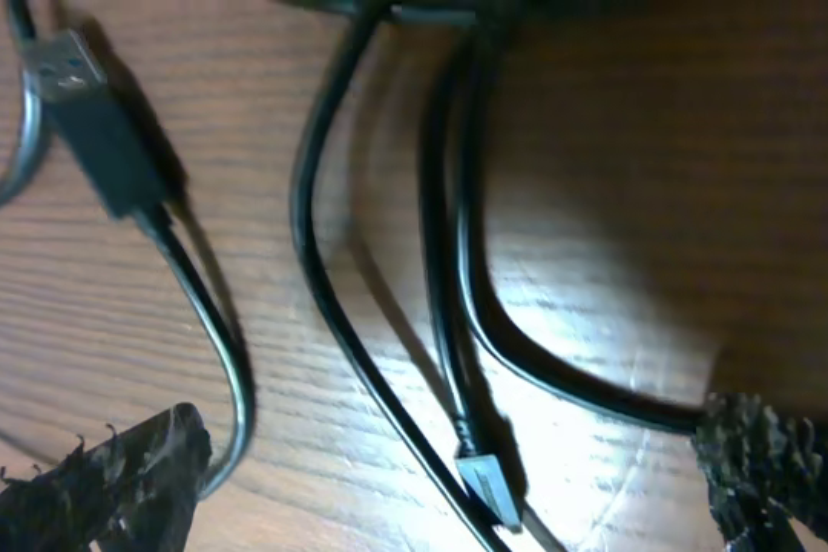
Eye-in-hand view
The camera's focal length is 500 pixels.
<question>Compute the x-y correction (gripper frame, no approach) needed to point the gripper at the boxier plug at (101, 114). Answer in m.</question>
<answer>It's 0.075 metres left and 0.058 metres up in the gripper's frame.</answer>
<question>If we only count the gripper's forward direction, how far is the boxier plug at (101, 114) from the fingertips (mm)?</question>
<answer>Approximately 40 millimetres.</answer>
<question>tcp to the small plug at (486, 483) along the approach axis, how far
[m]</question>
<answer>0.011 metres or so.</answer>
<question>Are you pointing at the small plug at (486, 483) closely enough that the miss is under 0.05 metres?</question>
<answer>Yep</answer>
